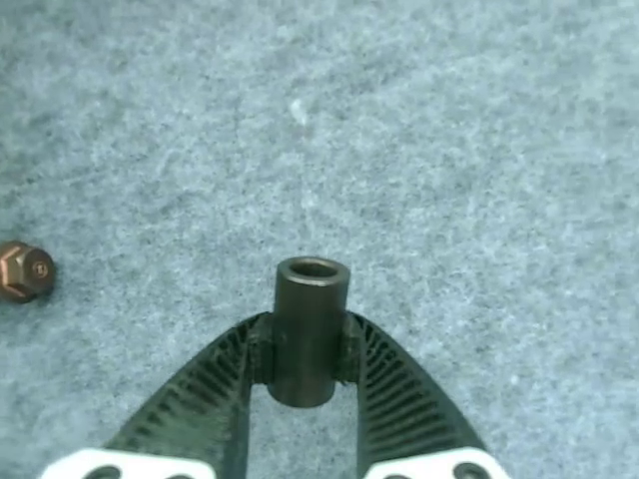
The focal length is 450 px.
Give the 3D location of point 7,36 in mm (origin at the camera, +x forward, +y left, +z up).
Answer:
(159, 116, 73)

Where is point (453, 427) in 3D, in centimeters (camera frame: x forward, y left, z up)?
(8.4, -2.3, -3.5)

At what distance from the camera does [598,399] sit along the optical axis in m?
0.14

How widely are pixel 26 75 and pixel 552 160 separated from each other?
18.1 centimetres

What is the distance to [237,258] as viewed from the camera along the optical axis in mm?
150

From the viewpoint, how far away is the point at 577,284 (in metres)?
0.14

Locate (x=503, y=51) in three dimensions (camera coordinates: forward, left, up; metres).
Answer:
(0.147, -0.056, 0.061)

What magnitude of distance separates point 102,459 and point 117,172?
0.11 m

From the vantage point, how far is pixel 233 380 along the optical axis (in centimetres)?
9.7

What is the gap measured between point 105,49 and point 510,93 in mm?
138

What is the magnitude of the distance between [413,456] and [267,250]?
3.44 inches

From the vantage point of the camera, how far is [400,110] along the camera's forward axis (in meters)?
0.15

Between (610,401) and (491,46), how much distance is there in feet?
0.39

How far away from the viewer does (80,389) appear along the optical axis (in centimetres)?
15.2

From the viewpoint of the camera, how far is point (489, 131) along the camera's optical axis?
0.15 m

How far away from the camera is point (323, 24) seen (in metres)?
0.15

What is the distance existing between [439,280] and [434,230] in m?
0.02

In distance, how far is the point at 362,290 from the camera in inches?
5.80
